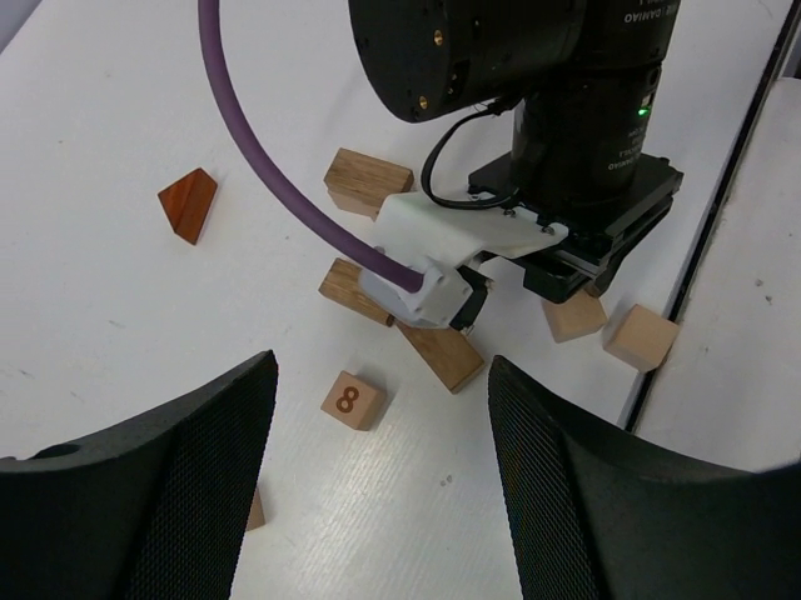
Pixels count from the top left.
How close are the fingertips to the small plain block @ column 354, row 403, distance-wise in inches? Answer in JSON.
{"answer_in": 7}
